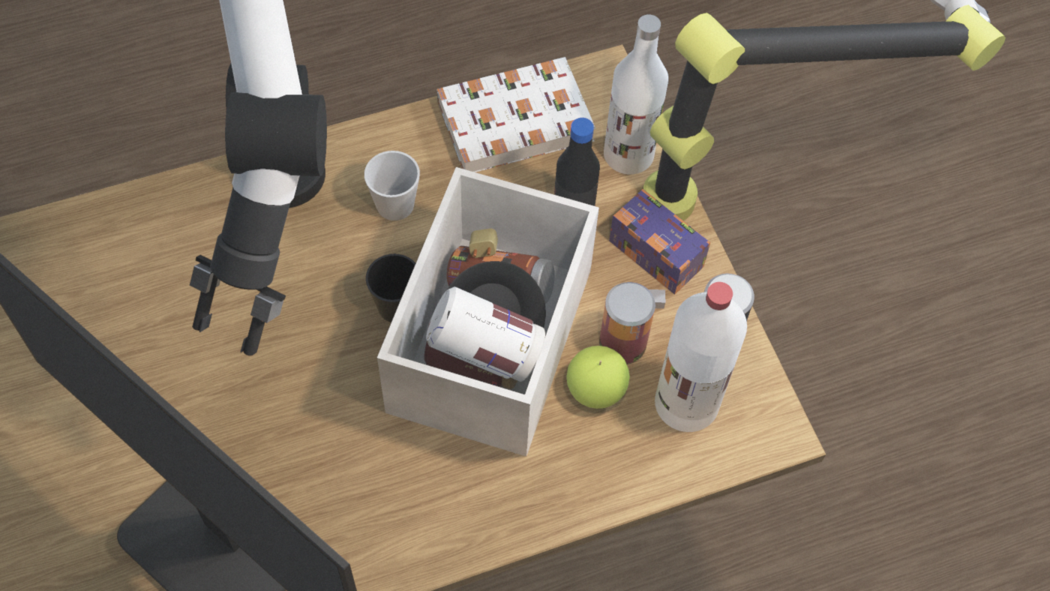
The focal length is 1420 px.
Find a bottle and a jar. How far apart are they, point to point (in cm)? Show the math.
Bottle: pixel (700, 358), depth: about 172.7 cm
Jar: pixel (485, 334), depth: about 175.4 cm
Offset in the image plane: about 26.3 cm
Depth offset = 175.4 - 172.7 = 2.7 cm
Total distance = sqrt(offset in the image plane^2 + depth offset^2) = sqrt(26.3^2 + 2.7^2) = 26.4 cm
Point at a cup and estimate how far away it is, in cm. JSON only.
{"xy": [388, 282], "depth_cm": 198.7}
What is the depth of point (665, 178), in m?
2.006
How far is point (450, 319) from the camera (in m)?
1.744
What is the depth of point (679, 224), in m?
1.993
